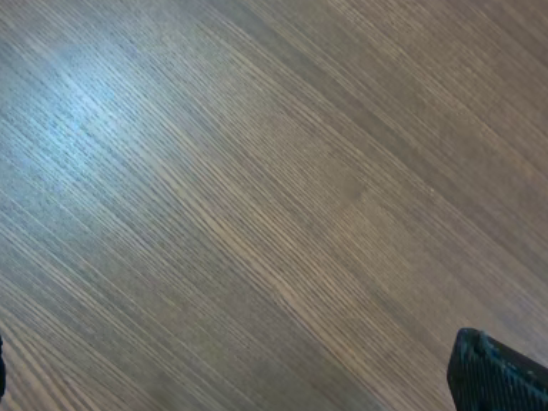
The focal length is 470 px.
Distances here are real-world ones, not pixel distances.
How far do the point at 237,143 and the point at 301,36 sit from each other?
94mm

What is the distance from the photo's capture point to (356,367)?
312mm

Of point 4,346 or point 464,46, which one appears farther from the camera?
point 464,46

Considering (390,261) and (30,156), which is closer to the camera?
(30,156)

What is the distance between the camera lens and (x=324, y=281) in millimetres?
314

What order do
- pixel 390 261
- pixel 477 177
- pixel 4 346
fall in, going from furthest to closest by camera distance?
1. pixel 477 177
2. pixel 390 261
3. pixel 4 346

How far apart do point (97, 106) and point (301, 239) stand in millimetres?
160

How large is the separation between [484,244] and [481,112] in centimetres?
9.9

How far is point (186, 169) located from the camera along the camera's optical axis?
300 millimetres

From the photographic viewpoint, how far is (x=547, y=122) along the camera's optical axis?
0.373 metres

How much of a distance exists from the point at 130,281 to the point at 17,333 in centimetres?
7.2

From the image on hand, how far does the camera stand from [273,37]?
12.86 inches

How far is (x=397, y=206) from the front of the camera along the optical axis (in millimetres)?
334

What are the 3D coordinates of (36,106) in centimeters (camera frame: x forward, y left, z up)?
(28.1, 15.2, 6.3)

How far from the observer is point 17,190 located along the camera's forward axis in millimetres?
273

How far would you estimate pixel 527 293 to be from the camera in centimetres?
35.0

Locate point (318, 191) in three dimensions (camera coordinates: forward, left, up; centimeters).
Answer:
(32.1, -3.0, 0.9)

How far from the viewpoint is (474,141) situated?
355 millimetres

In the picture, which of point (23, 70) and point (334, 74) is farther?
point (334, 74)

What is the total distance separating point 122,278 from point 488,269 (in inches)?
9.98

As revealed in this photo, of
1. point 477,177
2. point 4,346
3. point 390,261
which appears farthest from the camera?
point 477,177

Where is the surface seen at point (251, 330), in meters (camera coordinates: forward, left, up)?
(0.298, 0.015, -0.079)

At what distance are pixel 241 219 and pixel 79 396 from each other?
145mm
